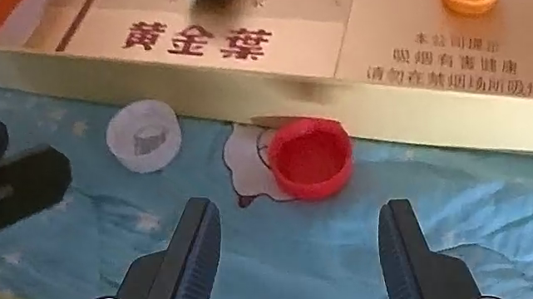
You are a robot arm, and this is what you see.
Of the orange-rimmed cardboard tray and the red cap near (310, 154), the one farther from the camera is the orange-rimmed cardboard tray.
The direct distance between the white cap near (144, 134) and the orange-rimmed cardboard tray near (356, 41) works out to 4 inches.
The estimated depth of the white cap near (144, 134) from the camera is 8 inches.
